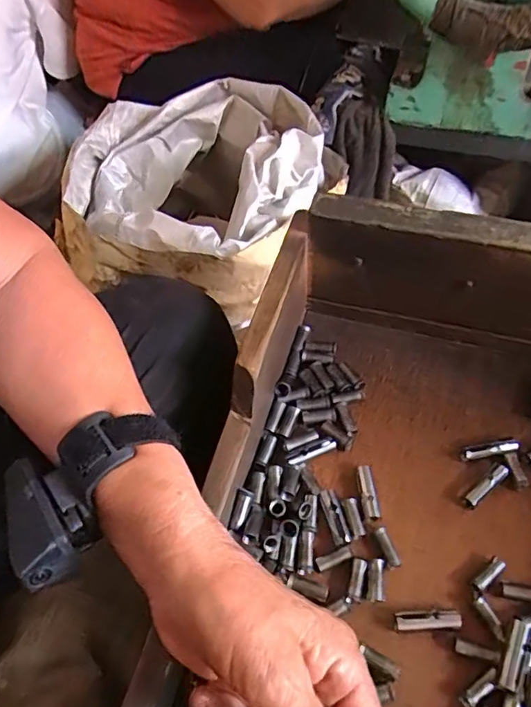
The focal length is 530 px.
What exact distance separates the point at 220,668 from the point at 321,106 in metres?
0.826

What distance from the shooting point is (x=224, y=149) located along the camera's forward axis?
856 millimetres

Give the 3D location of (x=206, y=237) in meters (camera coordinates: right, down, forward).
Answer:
(-0.063, -0.124, 0.572)

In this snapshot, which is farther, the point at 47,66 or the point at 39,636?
the point at 47,66

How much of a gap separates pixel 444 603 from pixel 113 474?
0.215 m

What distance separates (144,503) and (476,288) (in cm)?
28.4

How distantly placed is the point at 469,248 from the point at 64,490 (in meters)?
0.296

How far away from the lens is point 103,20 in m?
0.924

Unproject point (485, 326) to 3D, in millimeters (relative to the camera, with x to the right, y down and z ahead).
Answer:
(173, -21, 421)

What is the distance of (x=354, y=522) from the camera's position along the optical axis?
34.3cm

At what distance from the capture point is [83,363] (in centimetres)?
29.3

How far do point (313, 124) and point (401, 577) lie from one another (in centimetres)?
61.6

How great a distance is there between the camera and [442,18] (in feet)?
2.402

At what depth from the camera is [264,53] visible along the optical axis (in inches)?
39.40

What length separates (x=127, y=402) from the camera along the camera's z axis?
0.286 meters

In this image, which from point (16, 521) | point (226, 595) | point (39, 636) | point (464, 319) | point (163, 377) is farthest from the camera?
point (464, 319)

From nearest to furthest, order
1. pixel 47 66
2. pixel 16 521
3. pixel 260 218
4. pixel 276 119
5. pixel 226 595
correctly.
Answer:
1. pixel 226 595
2. pixel 16 521
3. pixel 260 218
4. pixel 276 119
5. pixel 47 66

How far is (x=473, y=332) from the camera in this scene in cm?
42.8

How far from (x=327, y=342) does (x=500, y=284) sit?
0.446 feet

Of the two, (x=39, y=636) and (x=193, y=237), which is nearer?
(x=39, y=636)

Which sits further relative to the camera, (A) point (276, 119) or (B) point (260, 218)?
(A) point (276, 119)

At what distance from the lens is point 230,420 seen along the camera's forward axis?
33.9 cm

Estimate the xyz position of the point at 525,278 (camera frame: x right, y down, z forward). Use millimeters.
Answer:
(179, -51, 371)
